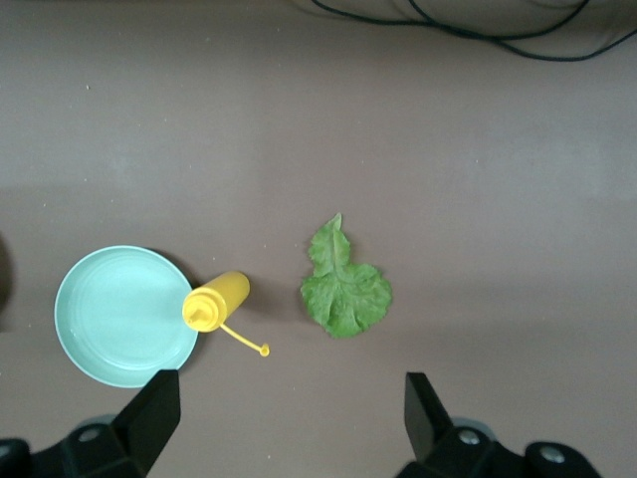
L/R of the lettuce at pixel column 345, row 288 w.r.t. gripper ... right
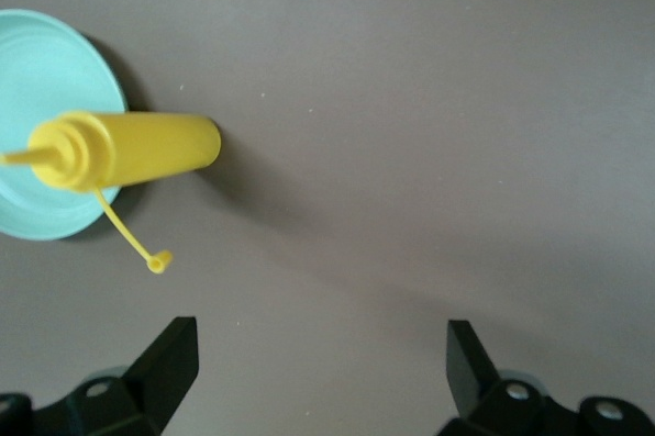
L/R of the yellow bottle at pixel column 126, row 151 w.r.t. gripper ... left
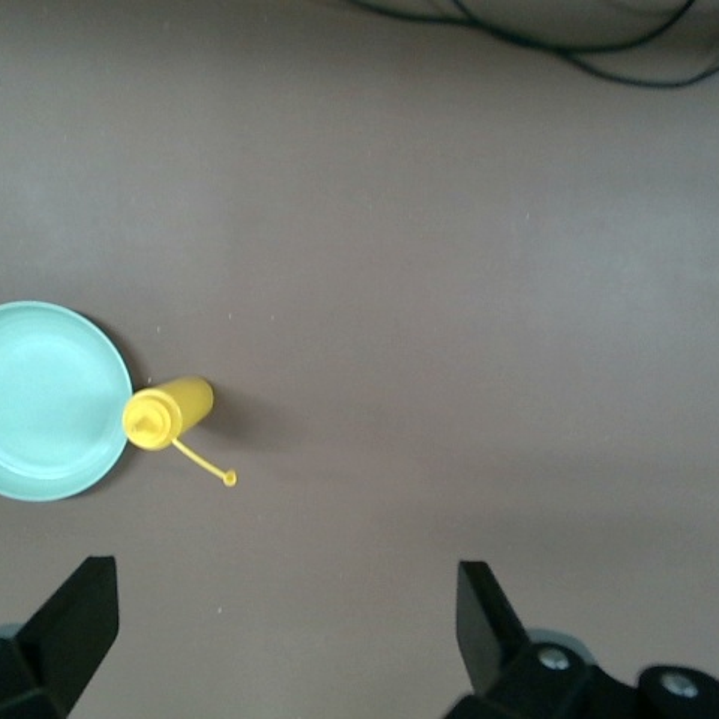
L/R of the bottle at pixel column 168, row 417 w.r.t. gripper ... left
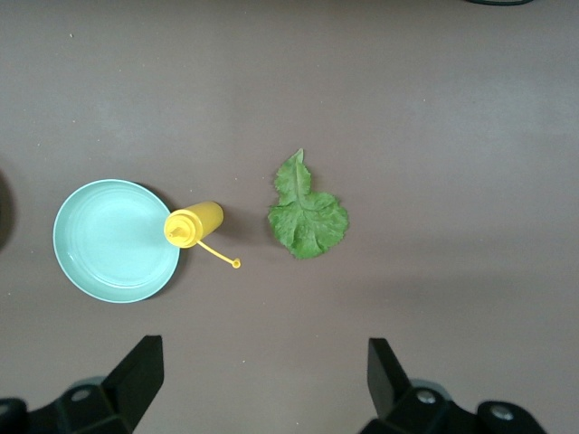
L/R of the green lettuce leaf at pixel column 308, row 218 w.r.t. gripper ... right
